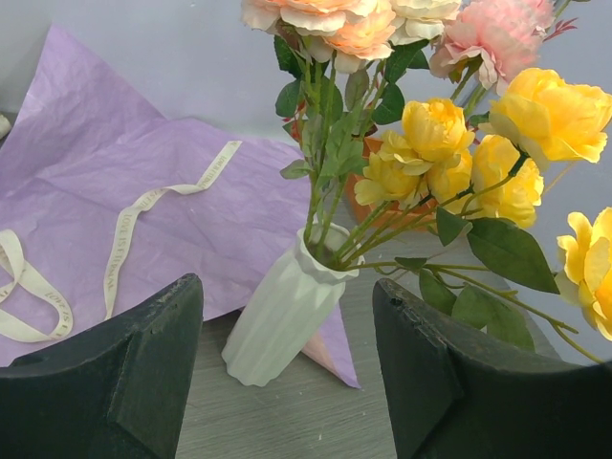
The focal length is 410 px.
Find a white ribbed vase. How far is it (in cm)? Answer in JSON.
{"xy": [284, 311], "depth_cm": 41.4}
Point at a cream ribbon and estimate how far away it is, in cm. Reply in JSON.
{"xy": [21, 282], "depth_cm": 48.3}
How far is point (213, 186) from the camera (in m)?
0.738
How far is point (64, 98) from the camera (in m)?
0.607
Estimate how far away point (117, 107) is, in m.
0.705
